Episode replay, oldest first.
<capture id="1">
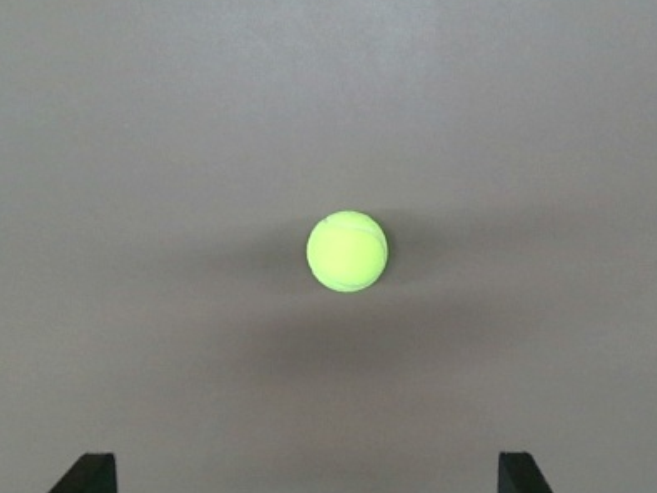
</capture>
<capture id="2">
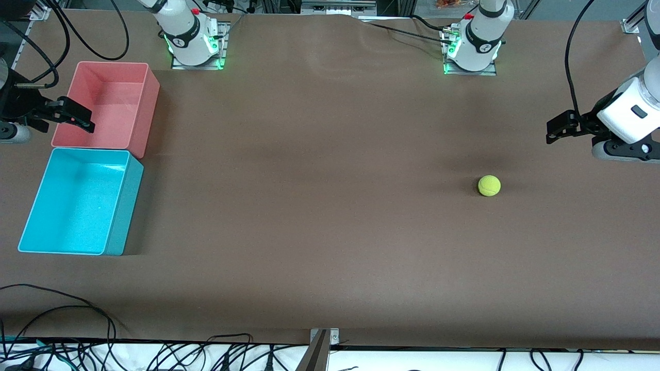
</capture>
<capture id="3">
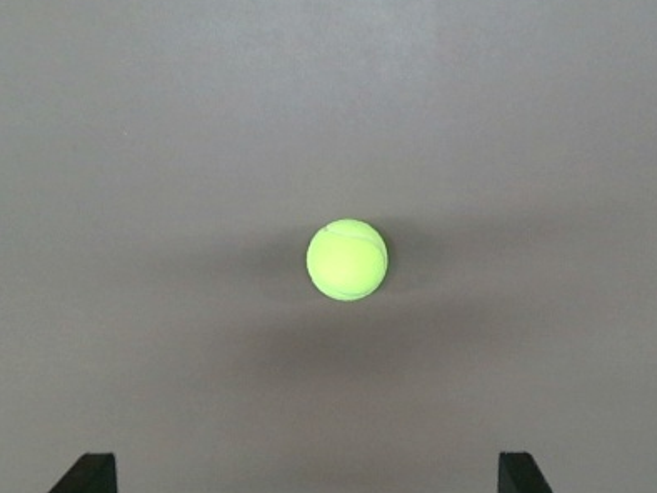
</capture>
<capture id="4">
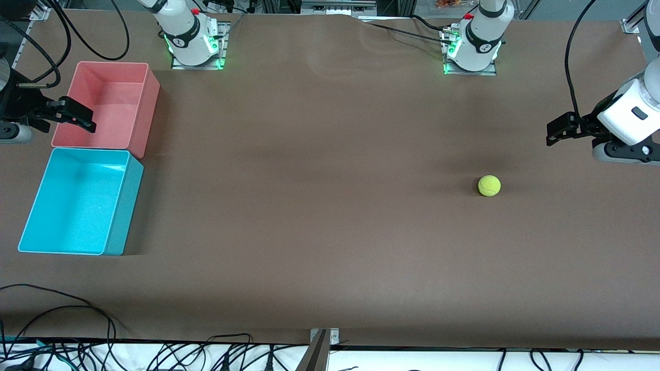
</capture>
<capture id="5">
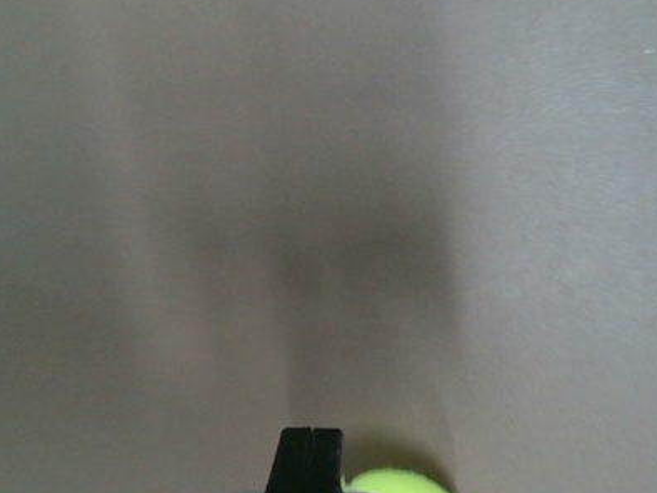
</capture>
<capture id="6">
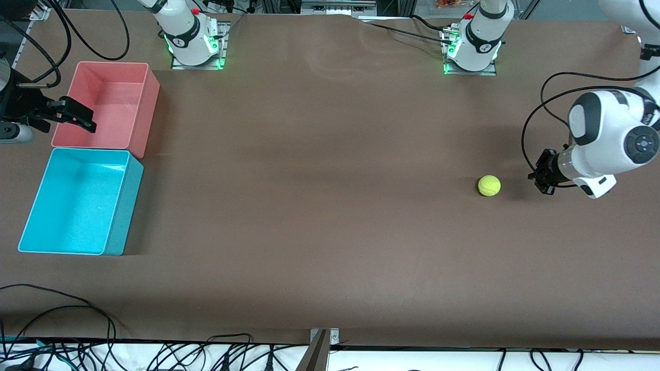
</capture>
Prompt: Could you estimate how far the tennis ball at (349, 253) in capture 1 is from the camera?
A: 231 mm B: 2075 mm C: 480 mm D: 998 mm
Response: C

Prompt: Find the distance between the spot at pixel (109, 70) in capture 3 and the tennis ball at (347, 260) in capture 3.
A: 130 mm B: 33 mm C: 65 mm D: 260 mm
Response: D

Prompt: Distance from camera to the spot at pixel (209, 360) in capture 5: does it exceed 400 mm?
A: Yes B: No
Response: B

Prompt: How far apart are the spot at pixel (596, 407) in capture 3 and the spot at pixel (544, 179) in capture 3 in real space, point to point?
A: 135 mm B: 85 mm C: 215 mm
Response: C

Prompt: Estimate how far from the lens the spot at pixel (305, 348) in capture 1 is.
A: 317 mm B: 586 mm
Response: B

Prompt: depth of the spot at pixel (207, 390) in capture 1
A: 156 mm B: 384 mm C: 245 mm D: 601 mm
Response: D

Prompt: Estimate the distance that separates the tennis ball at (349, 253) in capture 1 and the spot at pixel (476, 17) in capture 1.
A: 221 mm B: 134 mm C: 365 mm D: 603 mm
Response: A

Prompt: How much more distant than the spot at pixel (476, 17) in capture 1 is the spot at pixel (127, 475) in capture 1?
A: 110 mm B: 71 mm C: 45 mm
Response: A

